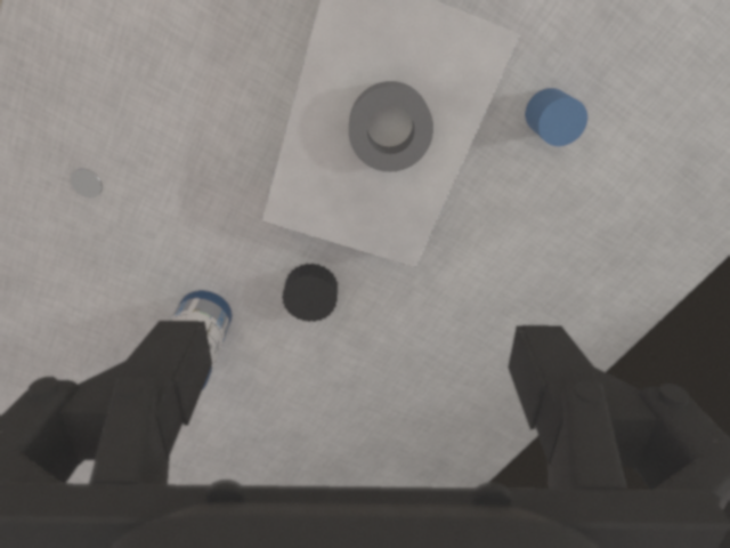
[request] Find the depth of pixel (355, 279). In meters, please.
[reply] Its depth is about 0.472 m.
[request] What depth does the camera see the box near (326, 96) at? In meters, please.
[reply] About 0.348 m from the camera.
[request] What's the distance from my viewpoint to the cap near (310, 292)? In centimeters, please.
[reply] Looks like 45.2 cm.
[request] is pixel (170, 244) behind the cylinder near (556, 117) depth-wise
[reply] yep
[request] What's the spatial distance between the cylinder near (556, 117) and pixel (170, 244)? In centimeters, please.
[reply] ~33.3 cm
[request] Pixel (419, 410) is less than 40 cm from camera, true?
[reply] nope
